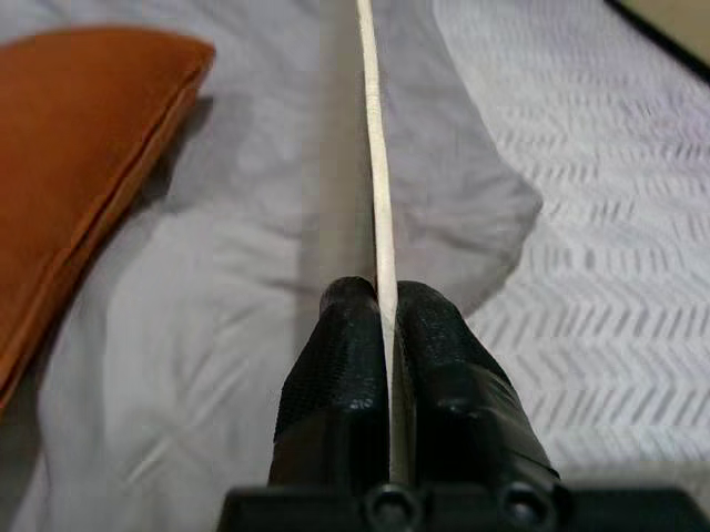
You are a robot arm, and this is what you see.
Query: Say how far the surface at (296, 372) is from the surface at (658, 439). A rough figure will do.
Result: 39 cm
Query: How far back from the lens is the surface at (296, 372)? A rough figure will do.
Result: 7 cm
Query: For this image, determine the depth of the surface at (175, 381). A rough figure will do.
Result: 27 cm
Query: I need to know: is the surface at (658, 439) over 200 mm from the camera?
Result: yep
